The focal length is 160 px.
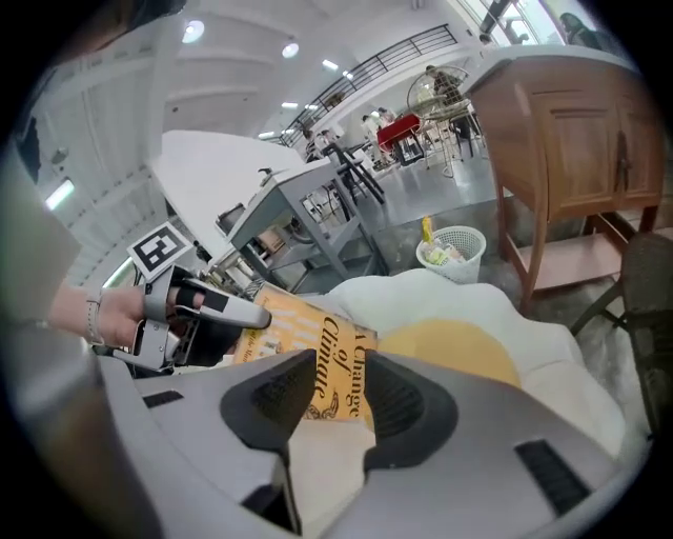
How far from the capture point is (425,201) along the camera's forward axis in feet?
2.881

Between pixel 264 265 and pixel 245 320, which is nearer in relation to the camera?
pixel 245 320

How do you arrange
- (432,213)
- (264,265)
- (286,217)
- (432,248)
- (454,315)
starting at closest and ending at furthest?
(454,315) < (432,248) < (432,213) < (286,217) < (264,265)

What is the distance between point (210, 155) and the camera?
2149mm

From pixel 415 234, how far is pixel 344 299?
566 mm

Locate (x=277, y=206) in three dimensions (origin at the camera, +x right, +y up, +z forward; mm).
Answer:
(-242, 245, 557)

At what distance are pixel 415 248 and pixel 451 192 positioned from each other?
426 mm

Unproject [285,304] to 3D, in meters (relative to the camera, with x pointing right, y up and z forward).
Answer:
(-0.077, -0.047, 0.213)

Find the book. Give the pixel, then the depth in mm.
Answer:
(306, 342), 202 mm

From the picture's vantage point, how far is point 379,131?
2148 millimetres

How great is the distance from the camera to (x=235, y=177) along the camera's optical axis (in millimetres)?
2550

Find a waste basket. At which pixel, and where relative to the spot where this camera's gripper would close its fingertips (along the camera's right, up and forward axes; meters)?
(452, 254), offset (0.474, 0.124, 0.476)

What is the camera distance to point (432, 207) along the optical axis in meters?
0.767

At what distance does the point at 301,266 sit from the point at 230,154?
3.319 metres

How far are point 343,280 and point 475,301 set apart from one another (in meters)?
0.505

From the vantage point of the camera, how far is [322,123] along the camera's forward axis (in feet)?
14.493

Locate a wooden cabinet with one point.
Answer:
(568, 117)

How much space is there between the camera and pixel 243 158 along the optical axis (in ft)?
9.082

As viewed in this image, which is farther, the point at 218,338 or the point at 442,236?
the point at 442,236

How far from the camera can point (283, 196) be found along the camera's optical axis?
0.509 metres
